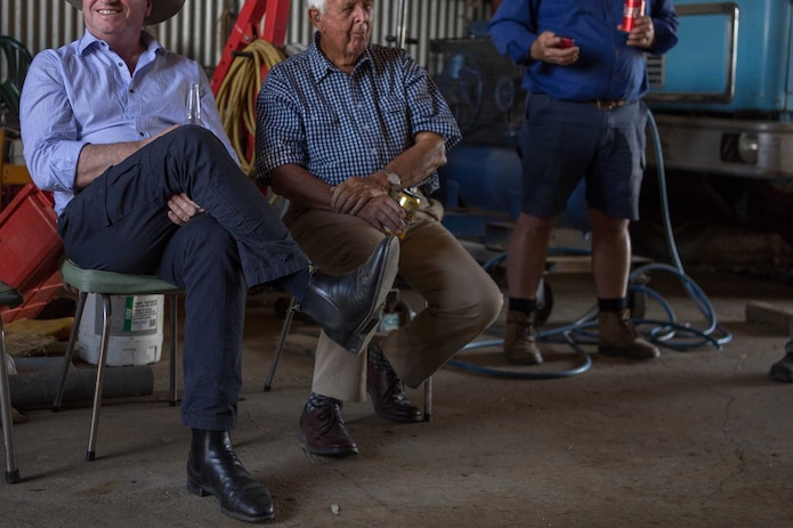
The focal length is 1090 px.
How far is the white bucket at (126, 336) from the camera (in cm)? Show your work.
Opposite edges: (78, 330), (164, 330)
True size ≈ 28.1 cm
Apparent size = 164 - 78 = 86 px
Depth = focal length × true size / apparent size = 1090 × 28.1 / 86 = 356.2 cm
